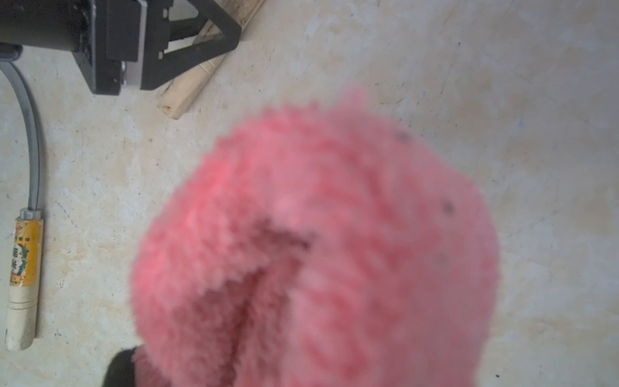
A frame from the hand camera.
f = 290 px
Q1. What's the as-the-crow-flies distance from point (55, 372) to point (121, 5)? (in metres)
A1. 0.353 m.

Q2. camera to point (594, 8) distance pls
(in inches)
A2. 7.6 in.

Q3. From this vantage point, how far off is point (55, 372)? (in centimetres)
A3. 27.5 cm.

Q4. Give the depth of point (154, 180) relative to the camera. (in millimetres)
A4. 240 mm.

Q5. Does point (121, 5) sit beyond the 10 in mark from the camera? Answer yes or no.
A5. No.

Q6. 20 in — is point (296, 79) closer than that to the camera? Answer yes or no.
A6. Yes.

